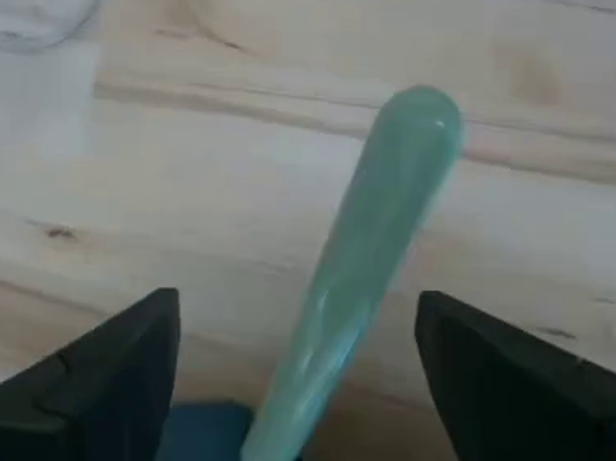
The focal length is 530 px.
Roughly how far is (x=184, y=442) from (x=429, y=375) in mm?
93

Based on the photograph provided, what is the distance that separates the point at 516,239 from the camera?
0.551 feet

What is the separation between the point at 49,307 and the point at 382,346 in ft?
0.401

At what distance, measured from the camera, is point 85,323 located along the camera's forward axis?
0.188 m

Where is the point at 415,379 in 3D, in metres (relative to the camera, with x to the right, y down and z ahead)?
(0.033, 0.047, 0.171)

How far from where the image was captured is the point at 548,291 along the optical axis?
166 millimetres

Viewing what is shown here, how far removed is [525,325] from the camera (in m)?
0.167

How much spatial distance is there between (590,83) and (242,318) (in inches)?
5.12

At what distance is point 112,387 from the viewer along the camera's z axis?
0.067 m

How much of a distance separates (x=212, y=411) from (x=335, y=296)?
0.077 m

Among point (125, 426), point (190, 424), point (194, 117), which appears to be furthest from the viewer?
point (194, 117)

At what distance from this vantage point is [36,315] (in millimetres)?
192

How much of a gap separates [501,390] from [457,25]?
0.425 ft

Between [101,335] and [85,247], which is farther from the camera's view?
[85,247]

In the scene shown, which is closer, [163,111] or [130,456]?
[130,456]

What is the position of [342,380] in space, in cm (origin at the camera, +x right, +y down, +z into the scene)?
(1.1, 4.9, 17.5)

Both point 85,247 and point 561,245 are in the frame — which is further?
point 85,247

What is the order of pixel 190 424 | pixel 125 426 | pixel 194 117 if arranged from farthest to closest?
pixel 194 117
pixel 190 424
pixel 125 426

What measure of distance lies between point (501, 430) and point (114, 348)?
5.8 cm

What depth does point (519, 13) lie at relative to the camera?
17.0cm

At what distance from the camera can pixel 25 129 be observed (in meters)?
0.195

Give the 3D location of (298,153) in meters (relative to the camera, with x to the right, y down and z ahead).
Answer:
(-0.004, -0.026, 0.179)

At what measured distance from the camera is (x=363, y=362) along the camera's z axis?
0.570 ft
